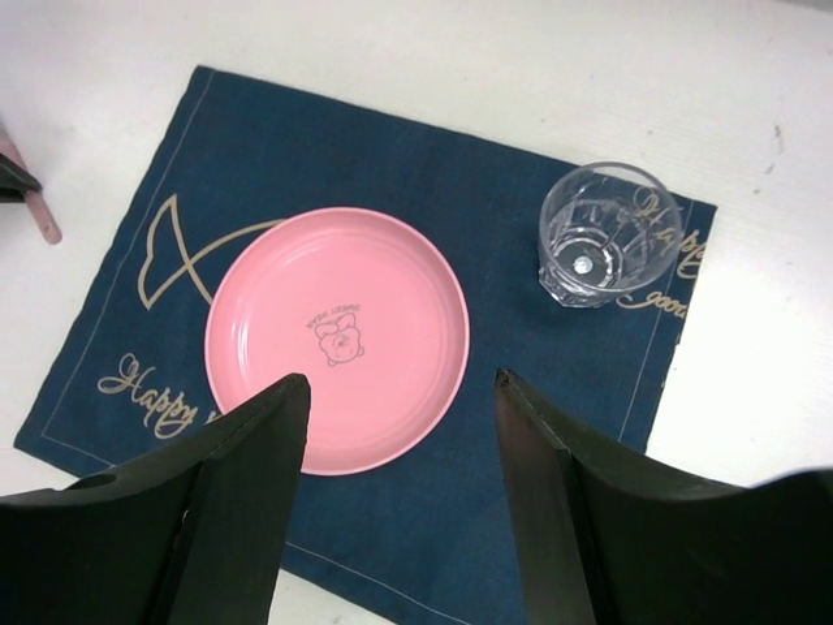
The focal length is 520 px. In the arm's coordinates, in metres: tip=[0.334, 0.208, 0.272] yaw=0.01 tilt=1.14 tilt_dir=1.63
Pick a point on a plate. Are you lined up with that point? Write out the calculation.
Plate: pixel (342, 298)
Spot straight below the gripper: (447, 425)
Error right in the picture ≈ -0.080 m
Error up in the picture ≈ 0.098 m
Picture right, in the arm's axes = (cos(yaw), sin(yaw)) = (cos(0.01), sin(0.01)) = (1.000, 0.010)
Picture up, in the arm's axes = (-sin(yaw), cos(yaw)) = (-0.010, 1.000)
Move = error right · picture right + error up · picture up = -0.080 · (1.000, 0.010) + 0.098 · (-0.010, 1.000) = (-0.081, 0.097) m
New position = tip + move = (0.334, 0.208) + (-0.081, 0.097) = (0.253, 0.305) m
Distance to move = √((-0.081)² + 0.097²) = 0.126 m
Lined up (within 0.02 m)? 0.126 ≥ 0.02, so no
